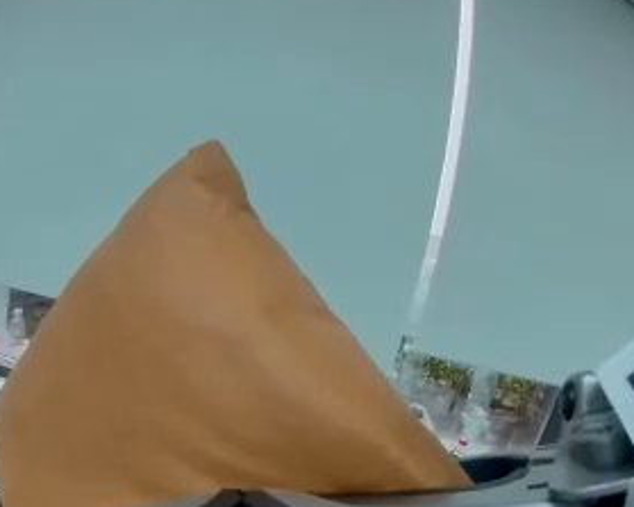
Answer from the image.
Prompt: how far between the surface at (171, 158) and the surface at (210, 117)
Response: About 6.2 inches

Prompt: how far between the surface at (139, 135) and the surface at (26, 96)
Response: About 18.3 inches

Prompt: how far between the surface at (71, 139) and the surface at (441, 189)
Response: About 43.3 inches

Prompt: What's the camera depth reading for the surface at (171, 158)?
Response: About 36.0 inches

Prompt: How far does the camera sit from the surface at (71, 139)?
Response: About 34.6 inches

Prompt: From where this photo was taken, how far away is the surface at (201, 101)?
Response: About 36.6 inches

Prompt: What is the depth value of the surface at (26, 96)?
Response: About 33.8 inches

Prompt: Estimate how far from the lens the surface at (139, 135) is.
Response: About 35.6 inches

